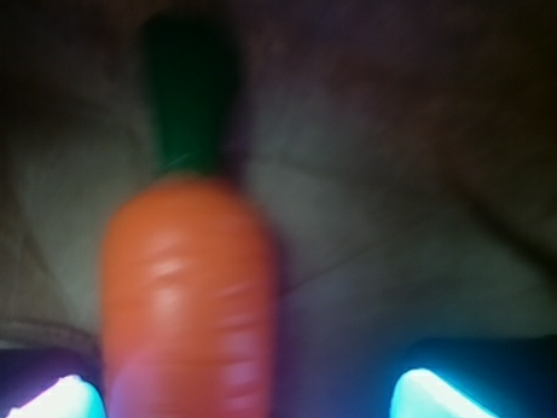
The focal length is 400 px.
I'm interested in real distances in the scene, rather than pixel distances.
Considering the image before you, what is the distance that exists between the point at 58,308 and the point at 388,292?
0.068 meters

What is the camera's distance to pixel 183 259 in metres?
0.063

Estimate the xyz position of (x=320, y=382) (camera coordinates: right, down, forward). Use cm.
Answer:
(0.9, 3.5, 7.9)

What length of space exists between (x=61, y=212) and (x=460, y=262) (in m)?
0.086

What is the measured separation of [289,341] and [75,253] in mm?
49

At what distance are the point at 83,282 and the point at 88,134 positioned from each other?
33 millimetres

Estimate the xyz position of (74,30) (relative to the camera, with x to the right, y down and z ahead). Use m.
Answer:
(-0.043, -0.039, 0.082)

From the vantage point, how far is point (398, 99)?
0.085 m

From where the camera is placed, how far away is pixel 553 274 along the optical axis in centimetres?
8.5

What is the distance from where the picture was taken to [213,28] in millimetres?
83

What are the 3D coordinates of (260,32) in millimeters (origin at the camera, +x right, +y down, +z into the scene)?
(-4, -36, 83)

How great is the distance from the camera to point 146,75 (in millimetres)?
84

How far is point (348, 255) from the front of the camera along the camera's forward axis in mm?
85

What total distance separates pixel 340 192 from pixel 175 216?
38mm

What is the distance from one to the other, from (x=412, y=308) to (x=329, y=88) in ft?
0.159

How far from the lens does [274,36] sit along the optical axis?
0.083 metres

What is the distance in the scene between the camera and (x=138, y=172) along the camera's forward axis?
86mm

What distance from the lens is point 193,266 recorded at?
0.063 m
